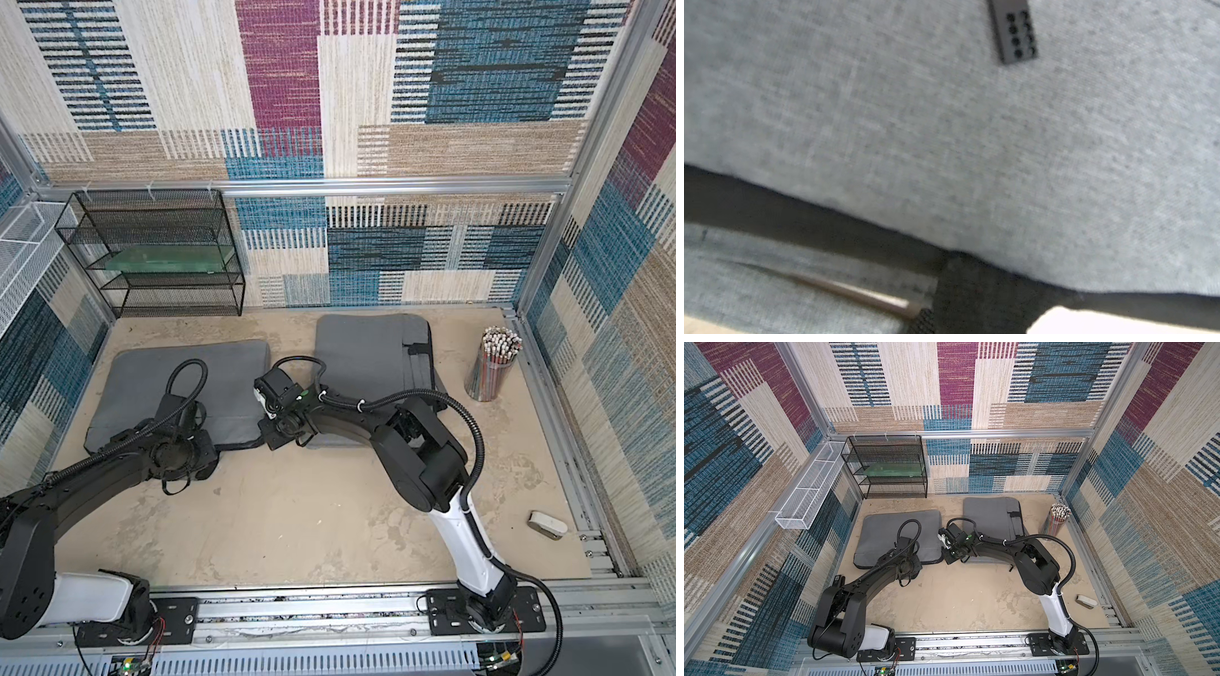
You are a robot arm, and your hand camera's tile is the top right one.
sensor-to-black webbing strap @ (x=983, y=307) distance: 87 millimetres.
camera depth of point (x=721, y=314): 121 millimetres.
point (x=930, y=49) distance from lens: 86 millimetres.
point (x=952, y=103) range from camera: 89 millimetres.
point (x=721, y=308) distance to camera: 121 millimetres.
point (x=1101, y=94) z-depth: 86 millimetres.
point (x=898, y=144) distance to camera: 92 millimetres.
